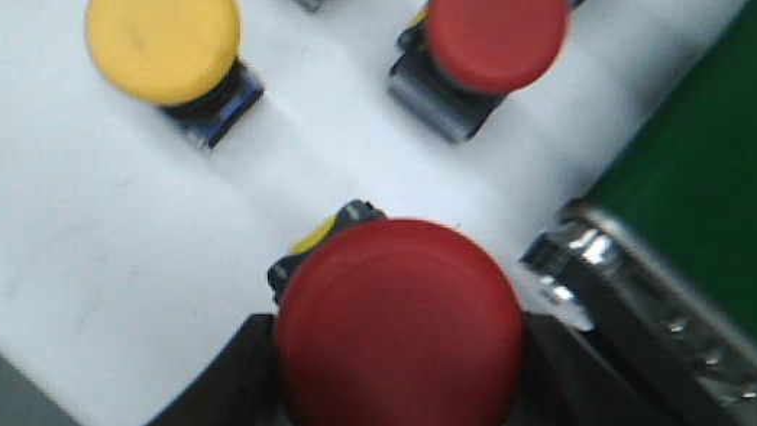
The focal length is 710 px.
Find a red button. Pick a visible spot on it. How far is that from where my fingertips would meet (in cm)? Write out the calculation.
Where the fingertips would meet: pixel (392, 403), depth ≈ 11.6 cm
Red button: pixel (398, 325), depth ≈ 10.2 cm
Forward = object depth − fingertip depth = 10.2 − 11.6 = -1.4 cm
Right of the fingertips ≈ 0.1 cm
Down from the fingertips ≈ -1.5 cm
Total distance = √(forward² + right² + down²) = √((-1.4)² + 0.1² + (-1.5)²) = 2.1 cm
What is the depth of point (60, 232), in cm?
24.4
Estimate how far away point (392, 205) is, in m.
0.259
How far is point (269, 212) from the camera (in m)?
0.253
